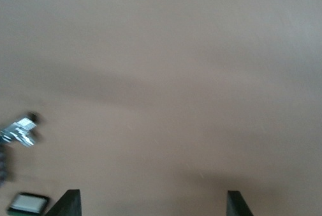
How far is the black-and-white switch seen at (27, 204) in front of your fingers, counting only the direction they point? Use a full sentence. Answer: To be level with the black-and-white switch seen at (27, 204), the gripper must still advance 200 mm.
Left or right of the gripper: the black-and-white switch seen at (27, 204)? Use a full sentence. Answer: Aligning the TCP with the black-and-white switch seen at (27, 204) requires a shift to the left.
you need to point at the black-and-white switch seen at (27, 204) - up or down in your camera picture? Use a full sentence. Answer: Per the wrist feed, pointing the jaws at the black-and-white switch seen at (27, 204) needs a move down.
